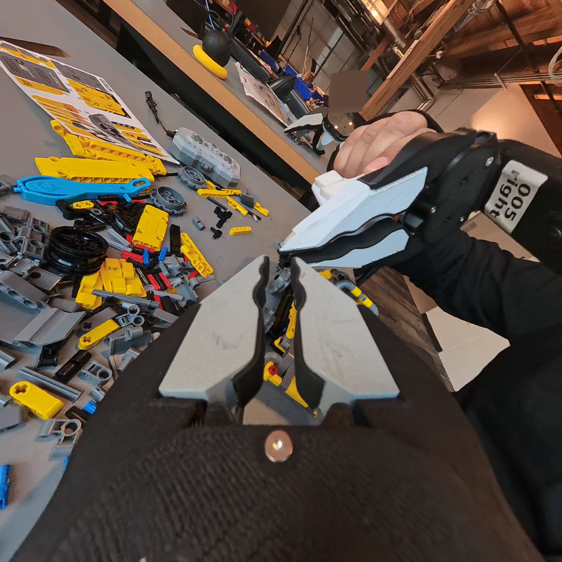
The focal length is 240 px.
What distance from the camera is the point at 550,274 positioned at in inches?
12.28

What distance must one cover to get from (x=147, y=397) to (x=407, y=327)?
2.87m

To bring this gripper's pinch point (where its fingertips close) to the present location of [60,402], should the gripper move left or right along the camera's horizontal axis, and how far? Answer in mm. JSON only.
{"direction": "left", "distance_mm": 114}

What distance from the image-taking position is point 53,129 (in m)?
0.24

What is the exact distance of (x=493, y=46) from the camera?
3.95 metres

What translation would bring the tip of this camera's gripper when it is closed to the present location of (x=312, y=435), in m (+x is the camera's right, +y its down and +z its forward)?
(0.007, 0.049, -0.101)

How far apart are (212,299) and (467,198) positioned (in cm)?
19.2

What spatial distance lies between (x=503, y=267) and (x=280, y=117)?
1.781ft

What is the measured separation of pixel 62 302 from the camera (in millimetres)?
149

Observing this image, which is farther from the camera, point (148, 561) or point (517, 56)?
point (517, 56)

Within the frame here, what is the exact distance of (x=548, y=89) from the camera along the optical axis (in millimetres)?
3692

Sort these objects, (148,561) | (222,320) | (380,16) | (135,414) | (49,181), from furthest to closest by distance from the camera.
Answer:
(380,16), (49,181), (222,320), (135,414), (148,561)

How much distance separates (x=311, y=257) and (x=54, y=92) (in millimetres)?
361

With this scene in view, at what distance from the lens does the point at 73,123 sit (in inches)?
9.51

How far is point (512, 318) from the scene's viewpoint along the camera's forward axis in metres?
0.33

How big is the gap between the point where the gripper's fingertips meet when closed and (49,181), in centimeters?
20.2

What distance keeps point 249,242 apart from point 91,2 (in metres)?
3.49

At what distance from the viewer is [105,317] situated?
15.9cm

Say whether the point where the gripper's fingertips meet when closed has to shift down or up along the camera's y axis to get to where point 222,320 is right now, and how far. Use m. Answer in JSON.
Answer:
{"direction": "down", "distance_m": 0.030}

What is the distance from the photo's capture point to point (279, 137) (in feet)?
1.65

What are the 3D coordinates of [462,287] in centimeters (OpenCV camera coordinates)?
(28.4, 1.1, 36.9)

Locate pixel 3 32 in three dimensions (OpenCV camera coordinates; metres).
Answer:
(-0.329, -0.295, 0.279)

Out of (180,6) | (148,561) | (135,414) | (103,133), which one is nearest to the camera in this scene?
(148,561)

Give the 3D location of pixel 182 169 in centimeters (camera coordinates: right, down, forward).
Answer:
(-13.4, -15.2, 32.1)

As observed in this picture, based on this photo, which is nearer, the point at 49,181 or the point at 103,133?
the point at 49,181

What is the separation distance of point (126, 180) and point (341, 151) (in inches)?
8.43

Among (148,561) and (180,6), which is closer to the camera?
(148,561)
